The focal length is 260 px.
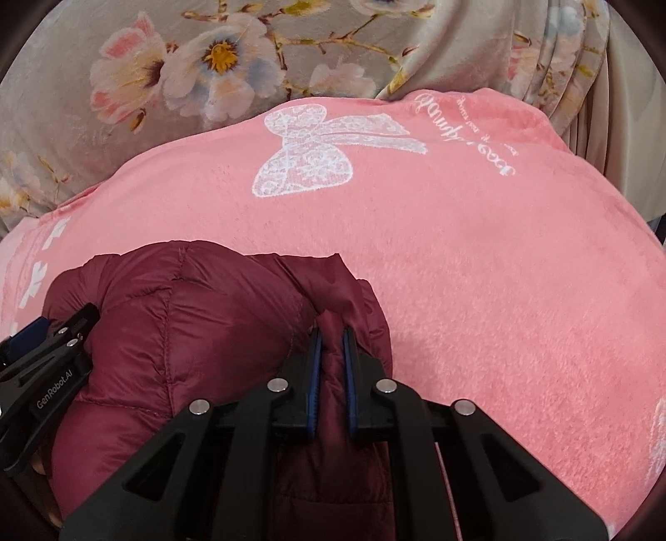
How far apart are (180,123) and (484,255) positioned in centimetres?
52.6

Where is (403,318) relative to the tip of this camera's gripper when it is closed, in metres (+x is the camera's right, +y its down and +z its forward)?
(0.039, -0.009, 0.011)

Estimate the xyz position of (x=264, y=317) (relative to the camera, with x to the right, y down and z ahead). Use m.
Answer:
(-0.029, 0.020, 0.106)

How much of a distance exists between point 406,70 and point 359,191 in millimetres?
341

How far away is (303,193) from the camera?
0.767 feet

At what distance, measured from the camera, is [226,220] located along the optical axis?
22.2cm

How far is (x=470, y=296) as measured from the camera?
143 millimetres

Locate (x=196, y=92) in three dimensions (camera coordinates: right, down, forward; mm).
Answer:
(-242, -317, 324)

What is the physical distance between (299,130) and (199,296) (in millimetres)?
331

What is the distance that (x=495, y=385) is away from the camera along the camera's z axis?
4.12 inches

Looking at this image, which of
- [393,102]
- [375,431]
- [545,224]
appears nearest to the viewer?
[375,431]

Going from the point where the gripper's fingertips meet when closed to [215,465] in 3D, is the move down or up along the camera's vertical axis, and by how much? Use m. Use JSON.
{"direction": "down", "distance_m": 0.021}

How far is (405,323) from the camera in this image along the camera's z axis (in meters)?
0.138

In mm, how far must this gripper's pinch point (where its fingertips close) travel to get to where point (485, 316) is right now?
92

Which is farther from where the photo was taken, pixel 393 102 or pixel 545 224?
pixel 393 102

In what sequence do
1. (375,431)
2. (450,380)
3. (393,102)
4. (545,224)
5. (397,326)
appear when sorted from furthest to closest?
(393,102) > (545,224) > (397,326) > (450,380) > (375,431)

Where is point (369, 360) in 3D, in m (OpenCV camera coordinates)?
(0.014, 0.034, 0.092)

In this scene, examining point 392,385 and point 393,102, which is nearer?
point 392,385

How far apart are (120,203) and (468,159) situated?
49.6 centimetres

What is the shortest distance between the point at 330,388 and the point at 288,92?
48.6cm

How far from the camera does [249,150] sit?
31.4 centimetres

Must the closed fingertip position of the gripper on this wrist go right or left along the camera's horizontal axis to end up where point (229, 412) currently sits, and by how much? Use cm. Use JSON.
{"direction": "left", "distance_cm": 3.4}

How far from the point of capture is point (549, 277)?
14.2 centimetres

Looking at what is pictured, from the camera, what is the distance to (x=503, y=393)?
100mm

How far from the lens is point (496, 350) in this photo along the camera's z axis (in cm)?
11.7

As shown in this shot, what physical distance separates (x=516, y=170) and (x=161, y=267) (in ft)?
1.175

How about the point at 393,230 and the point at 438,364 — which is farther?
the point at 393,230
